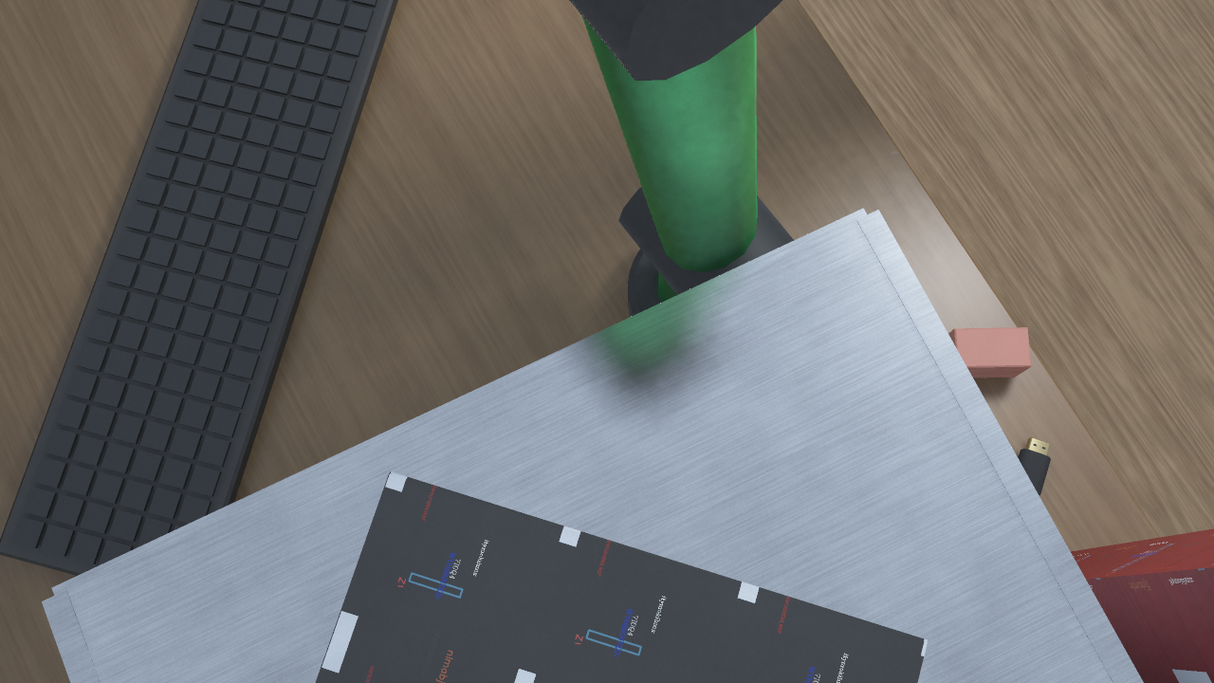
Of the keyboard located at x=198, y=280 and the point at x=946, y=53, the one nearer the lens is the keyboard located at x=198, y=280.
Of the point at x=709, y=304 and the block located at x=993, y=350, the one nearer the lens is the point at x=709, y=304.
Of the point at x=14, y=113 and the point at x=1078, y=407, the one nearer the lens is the point at x=14, y=113.
